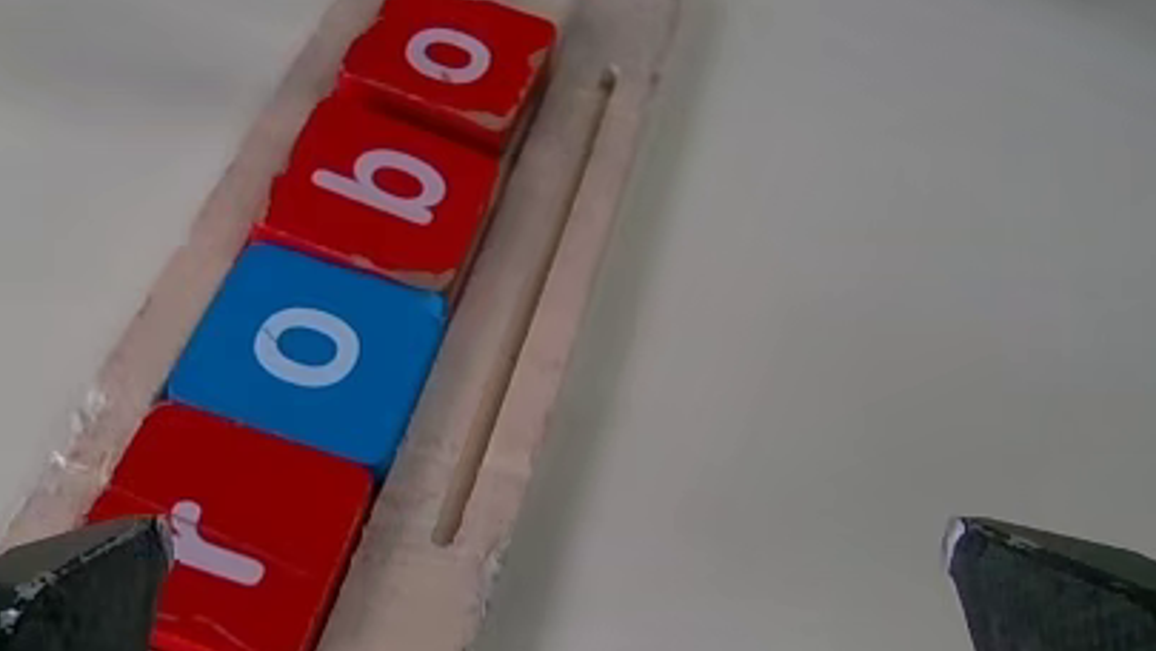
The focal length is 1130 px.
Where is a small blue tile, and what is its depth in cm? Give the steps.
Position in the image: (312, 352)
Edges: (206, 312), (421, 388)
Span in the image = sqrt((421 - 206)^2 + (388 - 312)^2) = 228 px
True span: about 3.1 cm
Distance from the camera = focal length * true span / span in the image = 1130 * 3.1 / 228 = 15.4 cm
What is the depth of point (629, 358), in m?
0.174
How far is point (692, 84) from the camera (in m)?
0.206
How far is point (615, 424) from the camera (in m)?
0.167
